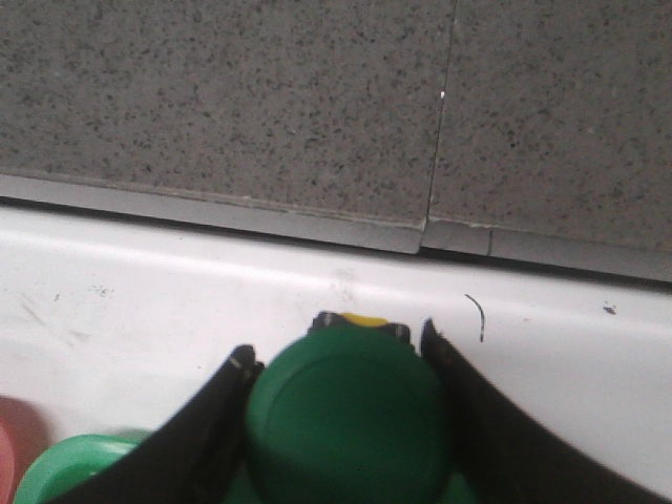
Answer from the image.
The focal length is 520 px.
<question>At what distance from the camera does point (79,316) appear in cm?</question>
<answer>Point (79,316) sits about 30.3 cm away.</answer>
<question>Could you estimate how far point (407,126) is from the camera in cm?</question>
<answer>Around 22.4 cm.</answer>
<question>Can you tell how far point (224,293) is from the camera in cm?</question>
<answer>Roughly 30.3 cm.</answer>
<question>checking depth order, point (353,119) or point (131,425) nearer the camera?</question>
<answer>Point (353,119) is nearer the lens.</answer>
